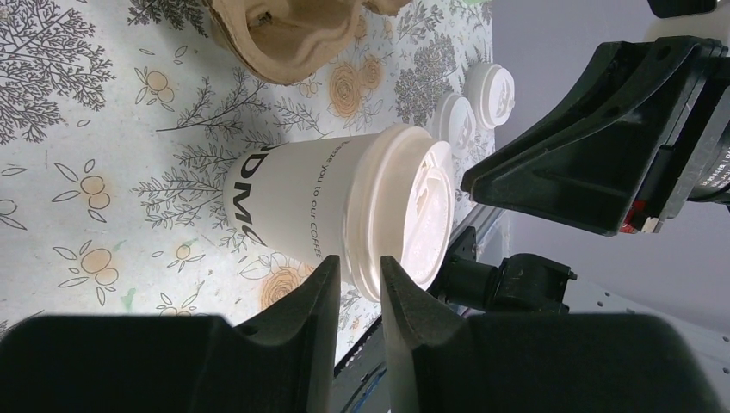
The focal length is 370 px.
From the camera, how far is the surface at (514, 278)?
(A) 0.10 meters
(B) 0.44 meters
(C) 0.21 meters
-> B
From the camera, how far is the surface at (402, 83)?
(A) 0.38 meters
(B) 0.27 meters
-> A
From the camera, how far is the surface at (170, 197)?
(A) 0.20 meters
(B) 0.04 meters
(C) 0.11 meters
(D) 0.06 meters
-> A
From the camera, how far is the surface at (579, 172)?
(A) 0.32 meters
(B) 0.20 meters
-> B
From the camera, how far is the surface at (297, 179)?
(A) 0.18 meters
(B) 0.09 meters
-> A
